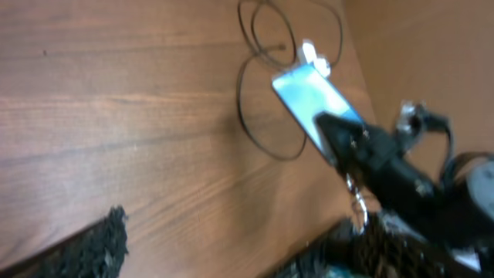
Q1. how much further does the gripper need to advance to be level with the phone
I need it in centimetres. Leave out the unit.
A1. 28.2

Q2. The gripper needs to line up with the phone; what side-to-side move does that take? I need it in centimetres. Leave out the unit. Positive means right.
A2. 9.2

